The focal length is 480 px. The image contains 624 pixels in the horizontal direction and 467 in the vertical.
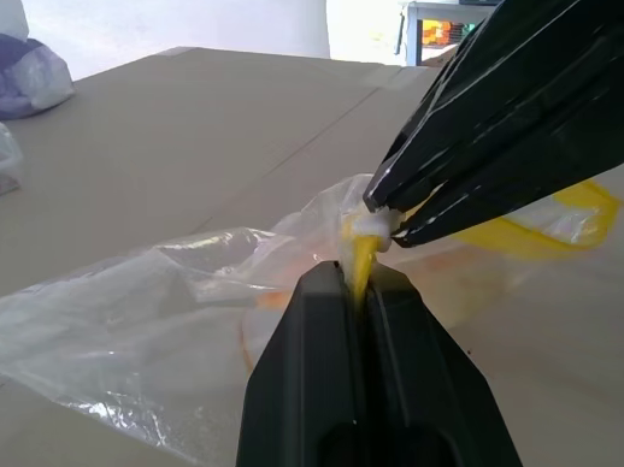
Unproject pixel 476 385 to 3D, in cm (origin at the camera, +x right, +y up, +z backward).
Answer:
(2.2, -2.1, -6.5)

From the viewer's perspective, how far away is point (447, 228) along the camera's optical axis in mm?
89

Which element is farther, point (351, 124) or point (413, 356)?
point (351, 124)

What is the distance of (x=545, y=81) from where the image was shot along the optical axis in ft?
0.242

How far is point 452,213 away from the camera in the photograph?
87 millimetres

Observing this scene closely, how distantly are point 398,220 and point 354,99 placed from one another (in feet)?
1.547

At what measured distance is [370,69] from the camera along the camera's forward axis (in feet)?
2.084

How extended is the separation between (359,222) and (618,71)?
4.6cm

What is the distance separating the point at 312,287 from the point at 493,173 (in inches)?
1.40

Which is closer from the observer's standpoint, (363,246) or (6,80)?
(363,246)

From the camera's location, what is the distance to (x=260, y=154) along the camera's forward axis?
432 mm

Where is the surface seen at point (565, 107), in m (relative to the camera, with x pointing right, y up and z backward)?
(0.039, 0.020, -0.075)

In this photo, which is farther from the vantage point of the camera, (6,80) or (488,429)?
(6,80)

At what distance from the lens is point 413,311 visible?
7.3 cm

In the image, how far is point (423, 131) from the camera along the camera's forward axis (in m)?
0.080

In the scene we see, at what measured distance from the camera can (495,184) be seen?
0.267 feet

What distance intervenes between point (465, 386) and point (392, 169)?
39 millimetres
